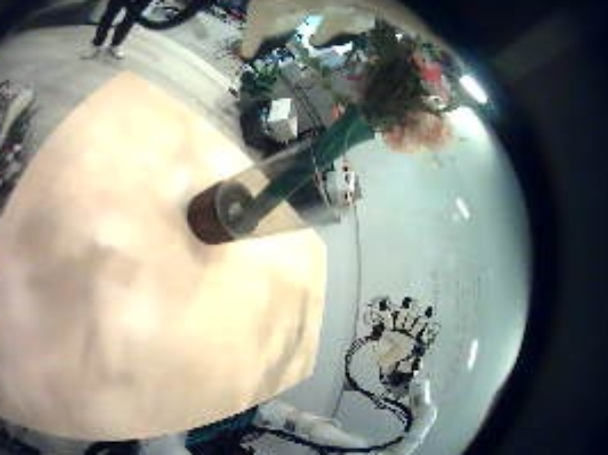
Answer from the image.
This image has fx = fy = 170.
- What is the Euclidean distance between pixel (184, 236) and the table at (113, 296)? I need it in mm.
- about 165 millimeters
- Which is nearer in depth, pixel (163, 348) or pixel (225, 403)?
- pixel (163, 348)
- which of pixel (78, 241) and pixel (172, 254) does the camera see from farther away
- pixel (172, 254)
